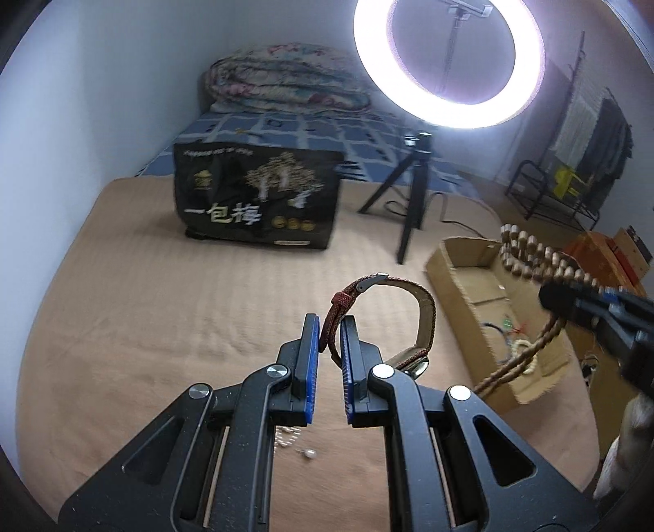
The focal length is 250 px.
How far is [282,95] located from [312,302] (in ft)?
2.997

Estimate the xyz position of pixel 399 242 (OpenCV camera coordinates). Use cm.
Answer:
(12.4, -2.8, 42.5)

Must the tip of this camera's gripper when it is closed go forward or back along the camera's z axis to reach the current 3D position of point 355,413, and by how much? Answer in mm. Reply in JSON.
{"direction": "back", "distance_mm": 66}

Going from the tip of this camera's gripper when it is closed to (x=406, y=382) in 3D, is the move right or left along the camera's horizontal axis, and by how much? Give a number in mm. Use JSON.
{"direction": "right", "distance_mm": 25}

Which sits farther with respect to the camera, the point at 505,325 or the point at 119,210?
the point at 119,210

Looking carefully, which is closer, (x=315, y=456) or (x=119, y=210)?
(x=315, y=456)

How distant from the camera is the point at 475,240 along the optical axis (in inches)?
14.27

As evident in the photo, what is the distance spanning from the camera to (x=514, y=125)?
54.87 inches

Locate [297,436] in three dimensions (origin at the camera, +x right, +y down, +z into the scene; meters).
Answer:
(-0.029, 0.170, 0.196)

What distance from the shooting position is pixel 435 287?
1.134 feet

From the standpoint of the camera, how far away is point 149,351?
0.218 meters

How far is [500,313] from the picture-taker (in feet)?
1.102

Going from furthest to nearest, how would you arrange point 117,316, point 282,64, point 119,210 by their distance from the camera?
point 282,64 > point 119,210 > point 117,316

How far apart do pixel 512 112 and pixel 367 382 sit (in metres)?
0.386

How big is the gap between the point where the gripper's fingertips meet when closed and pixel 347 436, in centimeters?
15.8

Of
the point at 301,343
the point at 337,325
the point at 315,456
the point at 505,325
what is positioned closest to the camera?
the point at 301,343

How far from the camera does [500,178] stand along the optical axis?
1777 mm

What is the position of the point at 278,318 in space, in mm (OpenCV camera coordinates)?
(-58, 71, 286)

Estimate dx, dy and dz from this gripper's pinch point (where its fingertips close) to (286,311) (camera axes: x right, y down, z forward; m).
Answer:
(-0.049, 0.029, 0.164)

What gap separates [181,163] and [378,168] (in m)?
0.516

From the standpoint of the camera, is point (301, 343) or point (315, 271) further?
point (315, 271)

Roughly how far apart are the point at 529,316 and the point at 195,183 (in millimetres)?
550

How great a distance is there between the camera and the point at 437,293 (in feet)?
1.115

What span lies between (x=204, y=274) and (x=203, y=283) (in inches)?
0.61

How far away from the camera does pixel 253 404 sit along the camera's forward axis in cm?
6.2

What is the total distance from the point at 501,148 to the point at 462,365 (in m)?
2.085

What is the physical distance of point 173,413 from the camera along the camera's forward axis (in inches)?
2.06
